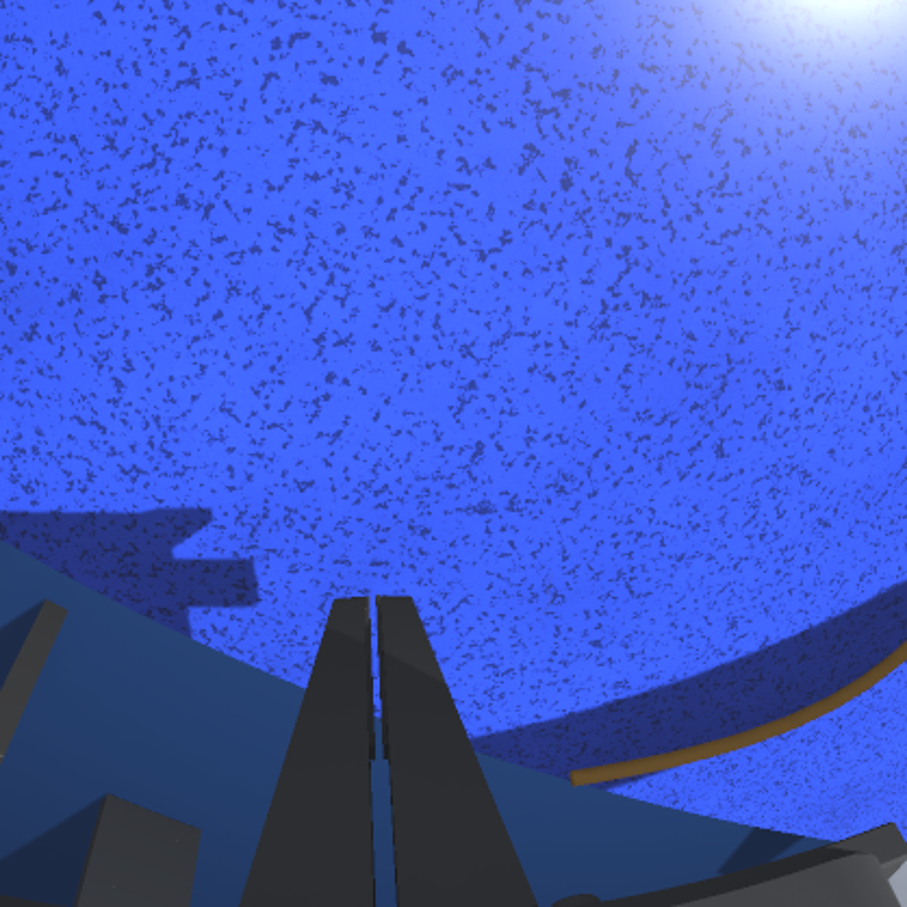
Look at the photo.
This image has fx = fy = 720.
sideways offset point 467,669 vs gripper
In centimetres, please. Roughly 3.0 centimetres right for point 467,669.
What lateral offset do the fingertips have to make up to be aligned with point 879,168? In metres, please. Roughly 0.129 metres right.
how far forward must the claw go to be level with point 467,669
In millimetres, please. Point 467,669: 57 millimetres.
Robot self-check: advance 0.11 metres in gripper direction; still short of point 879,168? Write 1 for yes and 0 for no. 0
